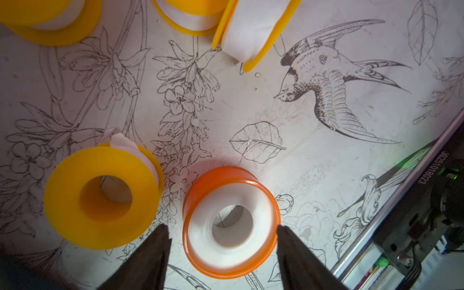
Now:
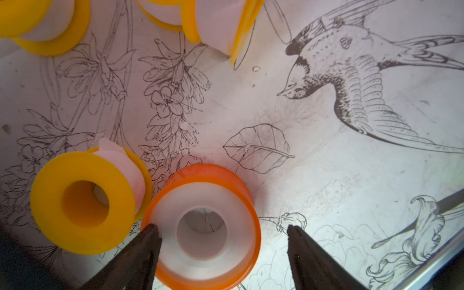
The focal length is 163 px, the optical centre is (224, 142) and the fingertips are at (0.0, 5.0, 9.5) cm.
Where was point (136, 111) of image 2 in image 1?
[148, 107]
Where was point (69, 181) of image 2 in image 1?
[89, 177]
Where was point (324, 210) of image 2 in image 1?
[306, 191]
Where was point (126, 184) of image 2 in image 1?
[149, 177]
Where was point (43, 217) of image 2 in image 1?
[57, 216]
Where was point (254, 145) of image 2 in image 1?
[255, 139]
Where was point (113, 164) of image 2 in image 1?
[136, 158]
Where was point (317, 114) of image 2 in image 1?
[303, 114]
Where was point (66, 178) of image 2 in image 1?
[86, 174]
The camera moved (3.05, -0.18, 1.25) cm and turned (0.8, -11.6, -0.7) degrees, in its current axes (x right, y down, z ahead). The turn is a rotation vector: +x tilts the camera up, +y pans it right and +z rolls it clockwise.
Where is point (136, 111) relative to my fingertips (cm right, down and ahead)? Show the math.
In image 1: (148, 107)
Lens distortion: small
Corrected for the turn = (148, 107) rotated by (-0.8, 11.6, 0.7) degrees = (186, 111)
Parallax in x = 186 - 136 = 50 px
Pixels from centre = 186 - 224 = -38 px
Depth = (focal length * move right - pixels from centre * move ahead) / parallax = (163 * 3.05 - (-38) * 1.25) / 50 = (497.15 - (-47.5)) / 50 = 544.65 / 50 = 10.9 cm
Right of the camera ~ -5.9 cm
Down from the camera ~ -1.9 cm
Offset = (right, down, depth) - fingertips = (-5.9, -1.9, 10.9) - (0.0, 5.0, 9.5) = (-5.9, -6.9, 1.4) cm
Between the fingers? no
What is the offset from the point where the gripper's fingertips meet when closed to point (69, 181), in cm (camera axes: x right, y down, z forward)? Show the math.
In image 1: (89, 177)
Lens distortion: small
Corrected for the turn = (89, 177) rotated by (-0.8, 11.6, 0.7) degrees = (137, 173)
Parallax in x = 137 - 69 = 68 px
Pixels from centre = 137 - 224 = -87 px
Depth = (focal length * move right - pixels from centre * move ahead) / parallax = (163 * 3.05 - (-87) * 1.25) / 68 = (497.15 - (-108.75)) / 68 = 605.9 / 68 = 8.9 cm
Right of the camera = (x - centre x) * depth / focal length = (69 - 224) * 8.9 / 163 = -8.5 cm
Down from the camera = (y - centre y) * depth / focal length = (181 - 142) * 8.9 / 163 = 2.1 cm
Offset = (right, down, depth) - fingertips = (-8.5, 2.1, 8.9) - (0.0, 5.0, 9.5) = (-8.5, -2.9, -0.6) cm
Between the fingers? no
